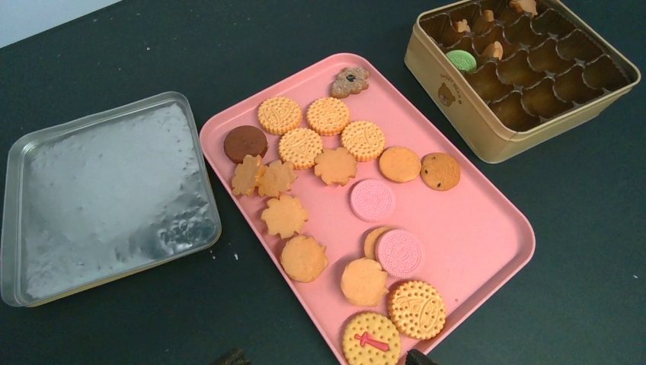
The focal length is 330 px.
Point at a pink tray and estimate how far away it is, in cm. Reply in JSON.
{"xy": [469, 224], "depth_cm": 32.1}
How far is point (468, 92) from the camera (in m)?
0.33
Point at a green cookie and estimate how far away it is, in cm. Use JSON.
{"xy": [463, 60], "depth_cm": 36.1}
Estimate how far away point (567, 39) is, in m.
0.37
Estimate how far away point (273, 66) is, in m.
0.41
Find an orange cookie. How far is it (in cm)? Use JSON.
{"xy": [328, 112], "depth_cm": 36.3}
